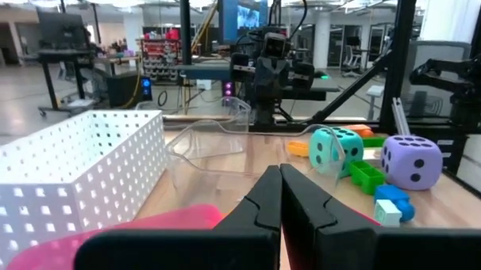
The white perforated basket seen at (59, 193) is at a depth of 9.5 inches.
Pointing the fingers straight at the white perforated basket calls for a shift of 7.8 inches to the left and 3.3 inches down.
